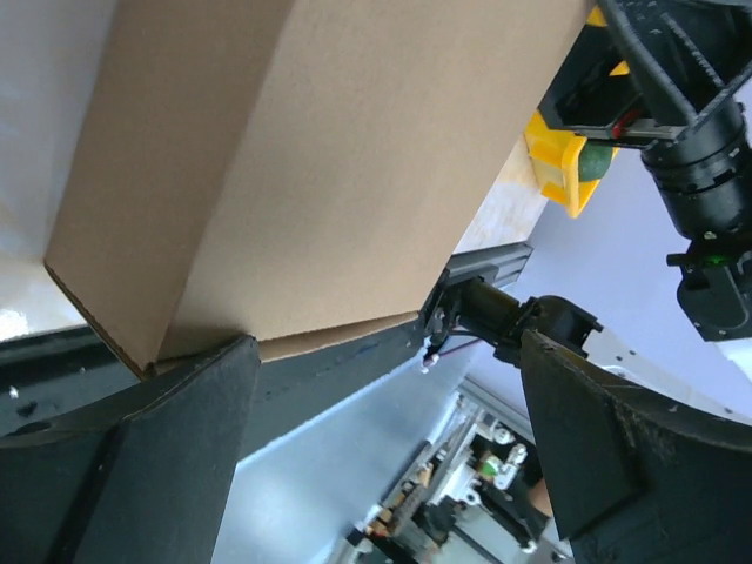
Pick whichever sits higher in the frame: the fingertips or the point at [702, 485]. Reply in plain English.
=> The fingertips are higher in the frame.
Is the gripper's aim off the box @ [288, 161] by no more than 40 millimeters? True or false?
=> False.
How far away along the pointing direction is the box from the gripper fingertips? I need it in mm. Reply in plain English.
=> Only counting the approach direction, the box is forward of the fingertip plane by 16 millimeters.
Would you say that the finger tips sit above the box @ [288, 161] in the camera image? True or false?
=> False.
